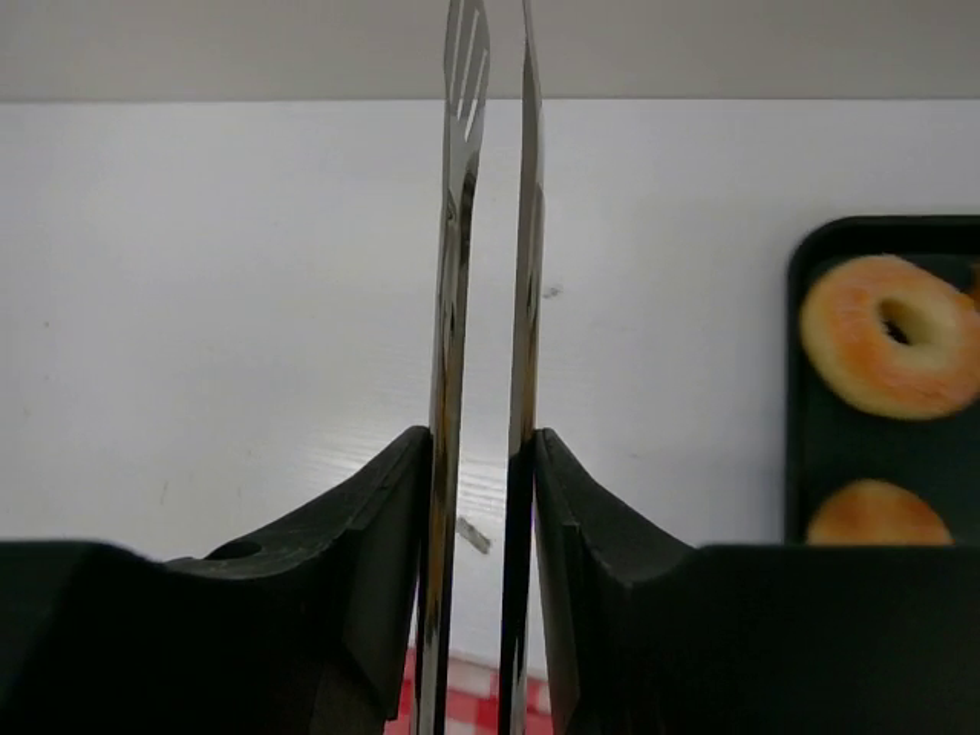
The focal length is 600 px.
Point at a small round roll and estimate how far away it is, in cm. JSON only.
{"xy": [873, 512], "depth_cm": 30.7}
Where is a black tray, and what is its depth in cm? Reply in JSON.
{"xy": [838, 444], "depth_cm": 35.1}
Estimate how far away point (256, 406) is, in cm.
44.0
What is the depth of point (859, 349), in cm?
32.0
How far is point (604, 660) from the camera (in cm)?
5.3
